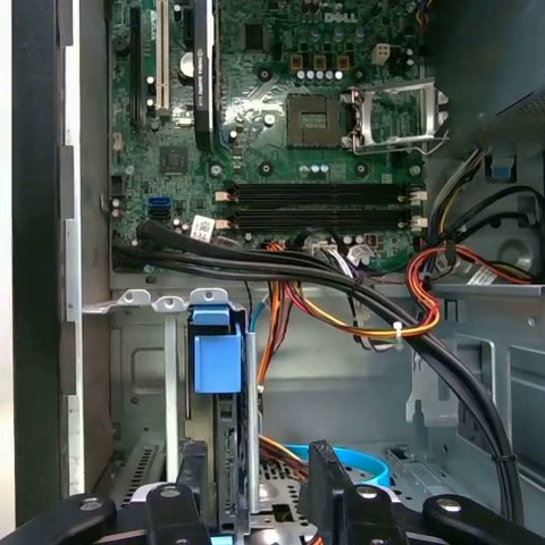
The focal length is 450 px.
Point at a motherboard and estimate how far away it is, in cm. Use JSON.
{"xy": [302, 147], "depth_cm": 35.1}
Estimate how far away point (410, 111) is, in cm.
35.5
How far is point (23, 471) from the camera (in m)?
0.185
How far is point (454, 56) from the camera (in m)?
0.317
